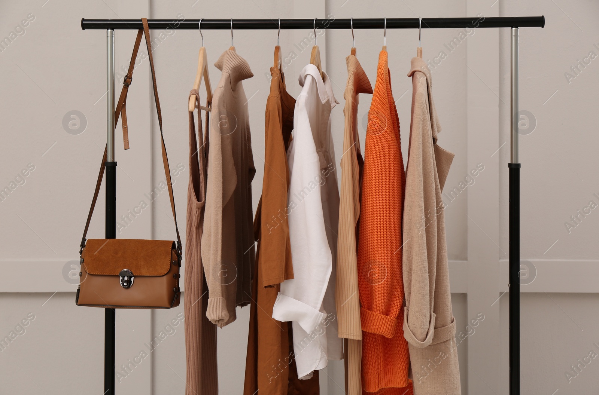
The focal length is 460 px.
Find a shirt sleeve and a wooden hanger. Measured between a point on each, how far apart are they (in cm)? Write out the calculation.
Shirt sleeve: pixel (305, 229), depth ≈ 99.0 cm
Wooden hanger: pixel (199, 77), depth ≈ 107.1 cm
Offset across the image ≈ 42.3 cm
Depth offset = 107.1 - 99.0 = 8.1 cm
Total distance = sqrt(offset across the image^2 + depth offset^2) = sqrt(42.3^2 + 8.1^2) = 43.1 cm
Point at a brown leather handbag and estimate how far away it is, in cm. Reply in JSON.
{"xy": [130, 257], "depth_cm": 111.1}
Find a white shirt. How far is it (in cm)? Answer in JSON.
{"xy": [311, 229], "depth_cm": 97.7}
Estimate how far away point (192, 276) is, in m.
1.05
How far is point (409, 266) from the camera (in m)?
0.99
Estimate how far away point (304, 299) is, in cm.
96.9
